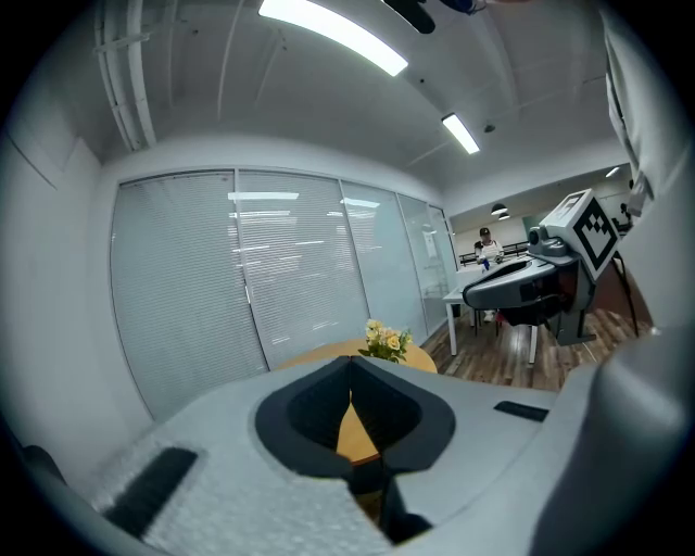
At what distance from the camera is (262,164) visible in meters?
1.210

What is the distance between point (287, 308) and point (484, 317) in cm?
264.8

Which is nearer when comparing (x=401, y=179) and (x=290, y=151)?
(x=290, y=151)

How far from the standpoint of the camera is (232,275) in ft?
3.378

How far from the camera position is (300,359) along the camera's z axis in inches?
40.87

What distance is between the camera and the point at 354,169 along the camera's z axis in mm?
1866

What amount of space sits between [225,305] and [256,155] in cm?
133.2

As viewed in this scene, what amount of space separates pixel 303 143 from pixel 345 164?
22.18 inches

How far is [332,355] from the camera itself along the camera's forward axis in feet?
3.348

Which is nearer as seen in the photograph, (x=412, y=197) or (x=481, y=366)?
(x=481, y=366)

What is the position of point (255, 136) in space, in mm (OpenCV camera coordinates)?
(-915, -1379, 1182)

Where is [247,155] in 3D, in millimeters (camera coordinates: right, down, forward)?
(-917, -1087, 1134)

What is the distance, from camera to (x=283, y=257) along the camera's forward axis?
1265 mm

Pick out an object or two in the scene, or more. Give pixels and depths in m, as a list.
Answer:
- table (320, 353): 1.096 m

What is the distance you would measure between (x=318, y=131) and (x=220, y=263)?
1883 mm

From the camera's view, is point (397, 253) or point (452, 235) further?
point (452, 235)

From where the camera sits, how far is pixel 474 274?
151.7 centimetres

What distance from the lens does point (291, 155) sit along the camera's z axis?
54.67 inches
